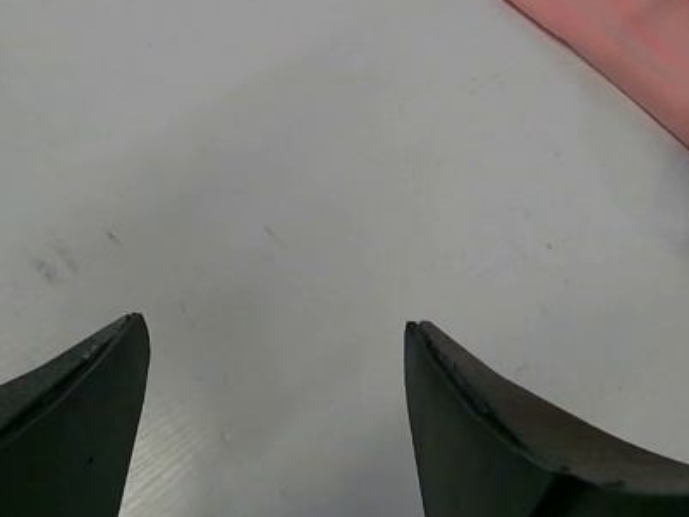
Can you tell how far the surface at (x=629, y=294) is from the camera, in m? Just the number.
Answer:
0.400
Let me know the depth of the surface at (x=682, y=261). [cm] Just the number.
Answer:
41.4
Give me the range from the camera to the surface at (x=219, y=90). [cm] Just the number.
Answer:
39.9
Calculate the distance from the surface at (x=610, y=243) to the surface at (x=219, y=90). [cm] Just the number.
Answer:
25.1
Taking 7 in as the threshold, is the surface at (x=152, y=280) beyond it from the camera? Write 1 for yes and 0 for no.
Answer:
1
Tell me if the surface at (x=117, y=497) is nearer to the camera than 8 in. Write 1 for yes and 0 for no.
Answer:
1
